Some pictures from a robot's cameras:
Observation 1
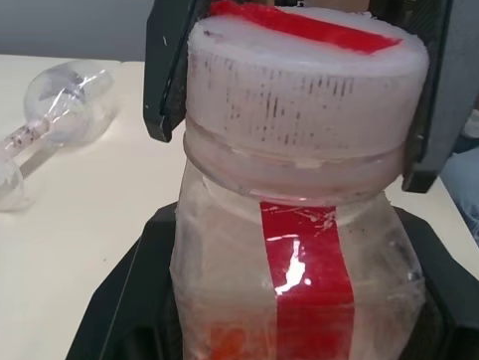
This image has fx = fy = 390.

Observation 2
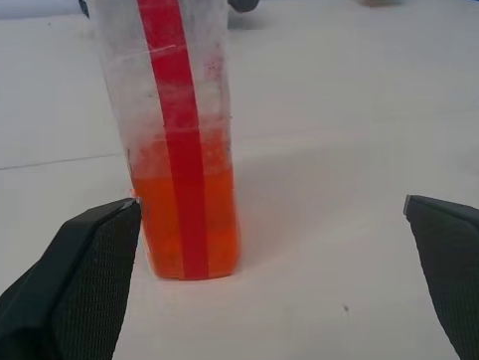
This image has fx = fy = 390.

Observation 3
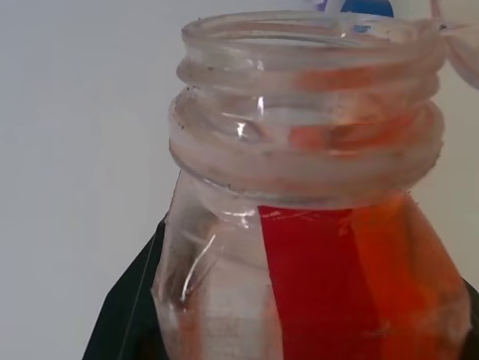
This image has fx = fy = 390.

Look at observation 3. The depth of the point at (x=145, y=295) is 6.9 cm.
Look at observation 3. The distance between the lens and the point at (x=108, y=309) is 6.7 cm.
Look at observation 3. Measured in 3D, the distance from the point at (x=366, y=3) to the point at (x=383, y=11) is 2.8 cm.
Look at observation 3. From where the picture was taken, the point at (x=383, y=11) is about 47.5 cm away.
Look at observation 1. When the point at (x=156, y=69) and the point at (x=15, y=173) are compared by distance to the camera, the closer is the point at (x=156, y=69).
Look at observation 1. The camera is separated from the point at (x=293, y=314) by 5.7 cm.
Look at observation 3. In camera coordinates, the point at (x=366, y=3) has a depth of 49.1 cm.
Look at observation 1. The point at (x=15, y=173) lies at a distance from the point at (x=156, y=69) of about 27.0 cm.
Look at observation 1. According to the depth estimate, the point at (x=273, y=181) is 5.9 cm from the camera.
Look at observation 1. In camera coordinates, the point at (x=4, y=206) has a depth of 28.5 cm.
